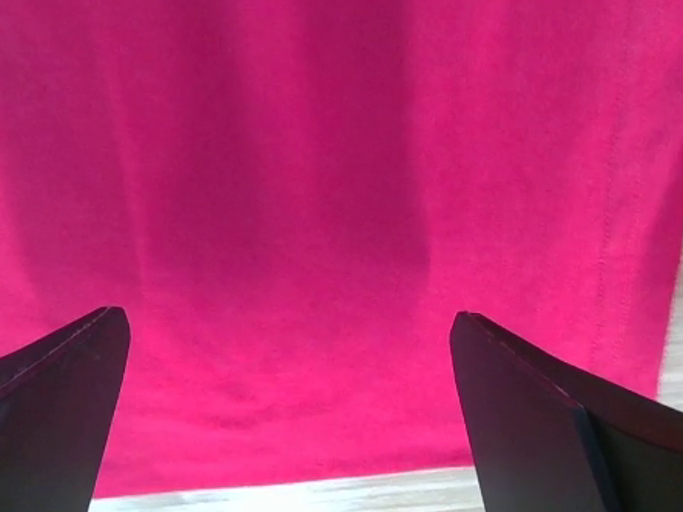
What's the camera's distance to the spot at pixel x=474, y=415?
approx. 13.4 centimeters
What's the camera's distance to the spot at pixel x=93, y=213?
approx. 15.1 centimeters
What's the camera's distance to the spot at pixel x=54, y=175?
approx. 14.4 centimeters
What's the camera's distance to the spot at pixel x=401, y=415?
approx. 19.8 centimeters
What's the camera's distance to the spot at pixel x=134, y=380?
approx. 17.8 centimeters
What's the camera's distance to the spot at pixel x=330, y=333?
approx. 17.8 centimeters
